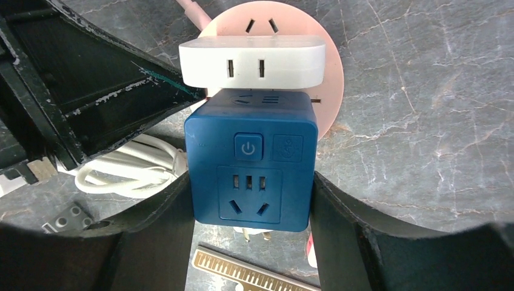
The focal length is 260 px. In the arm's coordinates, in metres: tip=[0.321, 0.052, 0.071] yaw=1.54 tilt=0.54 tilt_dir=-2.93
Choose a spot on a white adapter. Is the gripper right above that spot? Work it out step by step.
White adapter: pixel (251, 60)
Where the gripper would land: (252, 175)
Gap right in the image ~ 0.004 m
Gap up in the image ~ 0.064 m
Image right, in the arm's axes = (cos(yaw), sin(yaw)) = (cos(1.54), sin(1.54)) = (0.031, 1.000)
Image up, in the arm's axes = (-sin(yaw), cos(yaw)) = (-1.000, 0.031)
Move = gap right * image right + gap up * image up = 0.004 * (0.031, 1.000) + 0.064 * (-1.000, 0.031) = (-0.064, 0.006) m
Goal = tip + move = (0.321, 0.052) + (-0.064, 0.006) = (0.257, 0.058) m
Length of the move = sqrt((-0.064)**2 + 0.006**2) = 0.064 m
Lined up (within 0.02 m)? 0.064 >= 0.02, so no
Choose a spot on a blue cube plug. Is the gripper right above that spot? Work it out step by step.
Blue cube plug: pixel (251, 170)
Where the gripper would land: (252, 175)
Gap right in the image ~ 0.003 m
Gap up in the image ~ 0.017 m
Image right, in the arm's axes = (cos(yaw), sin(yaw)) = (cos(1.54), sin(1.54)) = (0.031, 1.000)
Image up, in the arm's axes = (-sin(yaw), cos(yaw)) = (-1.000, 0.031)
Move = gap right * image right + gap up * image up = 0.003 * (0.031, 1.000) + 0.017 * (-1.000, 0.031) = (-0.017, 0.004) m
Goal = tip + move = (0.321, 0.052) + (-0.017, 0.004) = (0.304, 0.056) m
Length of the move = sqrt((-0.017)**2 + 0.004**2) = 0.017 m
Lined up (within 0.02 m)? 0.017 < 0.02, so yes
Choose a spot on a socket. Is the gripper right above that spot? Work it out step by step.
Socket: pixel (330, 79)
Where the gripper would land: (252, 175)
Gap right in the image ~ 0.042 m
Gap up in the image ~ 0.050 m
Image right, in the arm's axes = (cos(yaw), sin(yaw)) = (cos(1.54), sin(1.54)) = (0.031, 1.000)
Image up, in the arm's axes = (-sin(yaw), cos(yaw)) = (-1.000, 0.031)
Move = gap right * image right + gap up * image up = 0.042 * (0.031, 1.000) + 0.050 * (-1.000, 0.031) = (-0.049, 0.044) m
Goal = tip + move = (0.321, 0.052) + (-0.049, 0.044) = (0.272, 0.096) m
Length of the move = sqrt((-0.049)**2 + 0.044**2) = 0.066 m
Lined up (within 0.02 m)? 0.066 >= 0.02, so no
